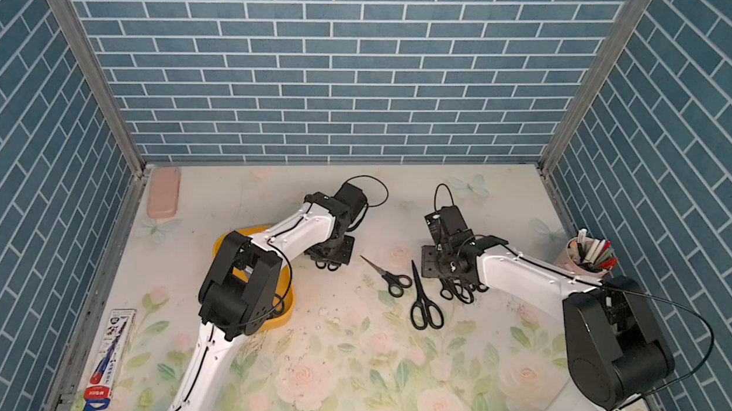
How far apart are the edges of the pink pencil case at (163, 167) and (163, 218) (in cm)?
16.9
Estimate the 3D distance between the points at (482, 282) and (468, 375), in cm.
29.9
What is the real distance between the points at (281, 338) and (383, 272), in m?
0.278
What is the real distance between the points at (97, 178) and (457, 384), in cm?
95.3
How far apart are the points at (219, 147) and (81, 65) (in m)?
0.386
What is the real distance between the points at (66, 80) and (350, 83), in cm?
63.9
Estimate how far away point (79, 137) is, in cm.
99.3
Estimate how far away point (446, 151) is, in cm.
124.3
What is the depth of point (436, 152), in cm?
124.6
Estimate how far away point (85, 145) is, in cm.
101.0
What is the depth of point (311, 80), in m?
1.056
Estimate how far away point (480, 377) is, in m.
0.862
